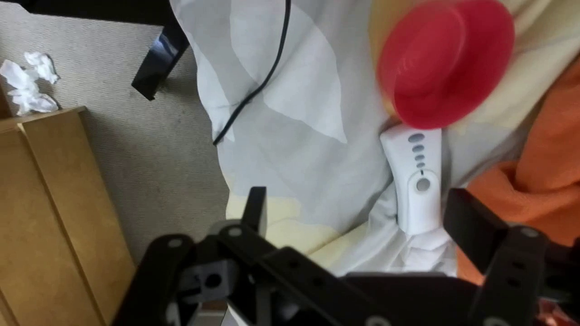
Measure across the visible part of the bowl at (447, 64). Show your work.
Real size ≈ 11.5 cm
Edge pixels: (377, 64), (508, 64)
Size in pixels = 508 − 377 = 131 px
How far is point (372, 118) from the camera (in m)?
0.350
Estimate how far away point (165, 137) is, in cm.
119.0
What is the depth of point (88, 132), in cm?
121.9
